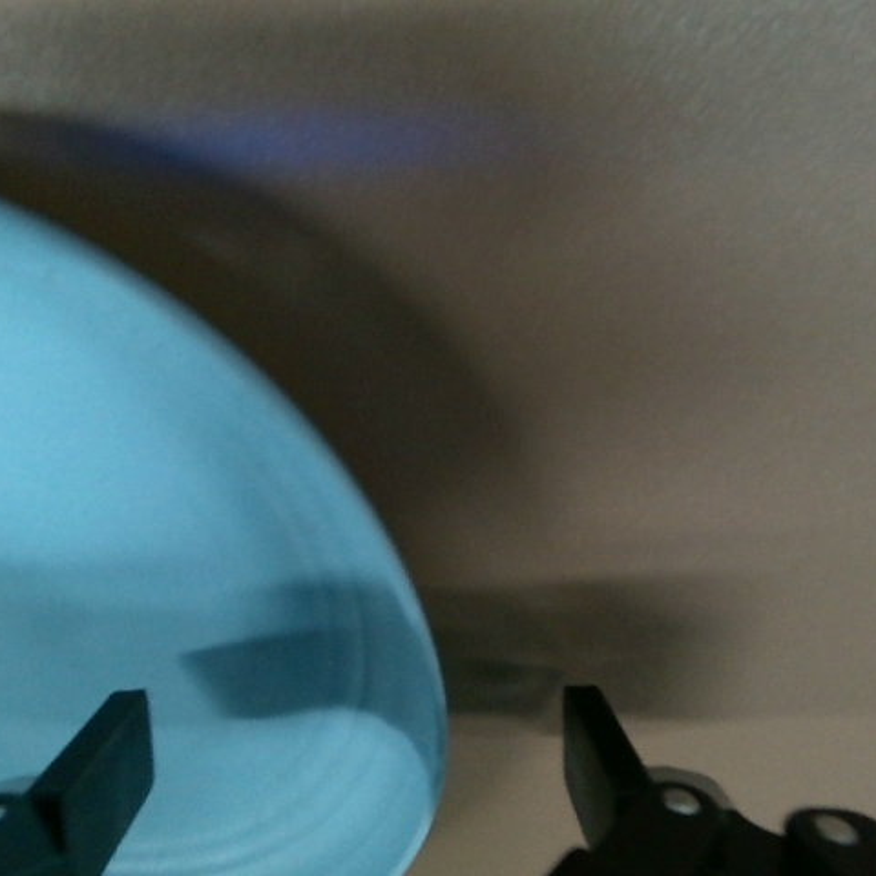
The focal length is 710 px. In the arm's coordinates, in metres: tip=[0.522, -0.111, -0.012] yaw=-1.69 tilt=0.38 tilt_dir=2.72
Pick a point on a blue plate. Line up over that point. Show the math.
Blue plate: at (75, 506)
Going straight down, the gripper lands at: (359, 697)
Gap right in the picture ≈ -0.052 m
Gap up in the picture ≈ 0.055 m
Picture right, in the arm's axes = (cos(yaw), sin(yaw)) = (cos(-1.69), sin(-1.69)) = (-0.119, -0.993)
Picture up, in the arm's axes = (-sin(yaw), cos(yaw)) = (0.993, -0.119)
Move = gap right * picture right + gap up * picture up = -0.052 * (-0.119, -0.993) + 0.055 * (0.993, -0.119) = (0.061, 0.045) m
Target = tip + move = (0.522, -0.111) + (0.061, 0.045) = (0.583, -0.066) m
Distance to move = sqrt(0.061^2 + 0.045^2) = 0.076 m
Lined up before moving (within 0.02 m)? 0.076 >= 0.02, so no
